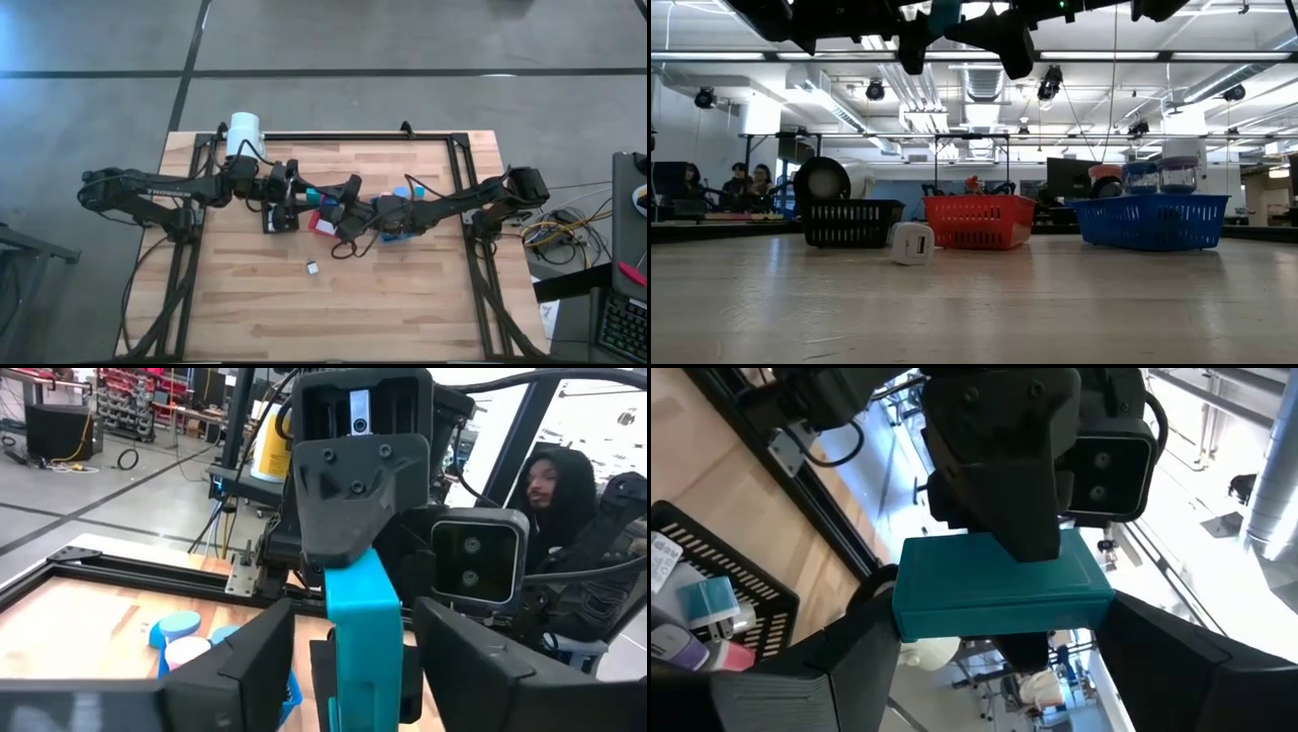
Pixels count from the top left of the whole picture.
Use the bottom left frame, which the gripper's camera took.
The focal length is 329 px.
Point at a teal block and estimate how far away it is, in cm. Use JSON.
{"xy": [360, 633], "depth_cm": 8.2}
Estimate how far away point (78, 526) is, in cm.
240.8
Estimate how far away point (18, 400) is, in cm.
350.8
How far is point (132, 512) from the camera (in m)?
2.894
